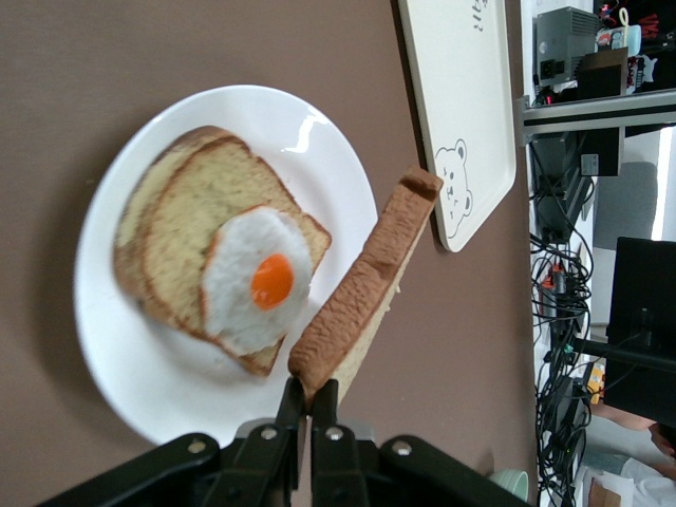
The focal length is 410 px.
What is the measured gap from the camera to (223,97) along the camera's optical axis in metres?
0.220

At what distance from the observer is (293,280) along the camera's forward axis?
0.266m

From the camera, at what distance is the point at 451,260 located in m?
0.538

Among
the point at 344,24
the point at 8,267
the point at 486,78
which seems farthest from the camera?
the point at 486,78

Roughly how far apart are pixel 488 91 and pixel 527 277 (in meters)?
0.407

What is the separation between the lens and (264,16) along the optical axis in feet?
0.904

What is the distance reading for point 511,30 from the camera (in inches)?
24.87

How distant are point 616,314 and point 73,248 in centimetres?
122.7

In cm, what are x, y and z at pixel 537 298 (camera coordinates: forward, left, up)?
(90.6, -43.8, -9.6)

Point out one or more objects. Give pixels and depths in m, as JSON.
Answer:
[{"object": "plate", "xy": [138, 392], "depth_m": 0.203}, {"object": "egg-topped slice", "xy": [223, 265], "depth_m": 0.224}]

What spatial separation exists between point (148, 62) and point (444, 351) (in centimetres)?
46.8

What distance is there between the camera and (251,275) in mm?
237

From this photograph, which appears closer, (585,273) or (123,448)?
(123,448)

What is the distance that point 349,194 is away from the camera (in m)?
0.318

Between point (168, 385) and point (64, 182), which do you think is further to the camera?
point (168, 385)

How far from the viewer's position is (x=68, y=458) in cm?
20.7

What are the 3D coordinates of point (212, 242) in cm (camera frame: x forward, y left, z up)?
(22.2, 6.9, 0.7)

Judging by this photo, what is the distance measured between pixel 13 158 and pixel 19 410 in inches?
4.56
